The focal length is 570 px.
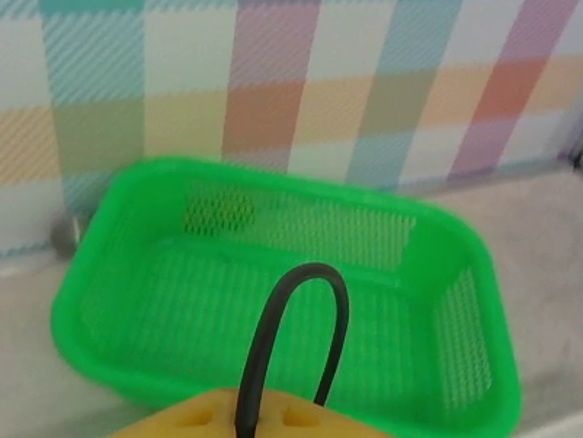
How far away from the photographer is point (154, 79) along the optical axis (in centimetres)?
53.6

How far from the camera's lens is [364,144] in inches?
28.46

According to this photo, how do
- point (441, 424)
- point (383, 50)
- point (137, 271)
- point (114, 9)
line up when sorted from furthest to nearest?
point (383, 50) > point (137, 271) > point (441, 424) > point (114, 9)

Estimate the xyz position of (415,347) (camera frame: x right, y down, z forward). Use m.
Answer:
(0.123, 0.129, 0.590)

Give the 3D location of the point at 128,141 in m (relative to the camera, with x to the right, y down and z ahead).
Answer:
(-0.167, -0.079, 0.572)

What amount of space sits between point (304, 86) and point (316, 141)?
0.084m

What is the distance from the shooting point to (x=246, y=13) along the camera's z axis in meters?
0.529

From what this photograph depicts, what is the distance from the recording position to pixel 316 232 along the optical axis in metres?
0.629

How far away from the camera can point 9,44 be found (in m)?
0.454

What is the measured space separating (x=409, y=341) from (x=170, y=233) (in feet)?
0.905

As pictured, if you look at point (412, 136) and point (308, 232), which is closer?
point (308, 232)

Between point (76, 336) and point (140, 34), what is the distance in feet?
0.877

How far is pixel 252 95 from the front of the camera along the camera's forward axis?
59.8cm

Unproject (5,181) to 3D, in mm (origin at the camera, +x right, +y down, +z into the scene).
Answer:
(-284, -37, 542)

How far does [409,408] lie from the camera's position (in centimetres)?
54.0

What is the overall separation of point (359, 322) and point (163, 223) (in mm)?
232

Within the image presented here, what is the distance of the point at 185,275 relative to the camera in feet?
1.969

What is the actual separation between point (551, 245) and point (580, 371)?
187 millimetres

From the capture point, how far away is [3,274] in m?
0.565

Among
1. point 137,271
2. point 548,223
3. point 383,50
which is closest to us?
point 137,271

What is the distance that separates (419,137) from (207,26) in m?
0.348

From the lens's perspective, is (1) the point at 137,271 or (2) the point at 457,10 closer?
(1) the point at 137,271
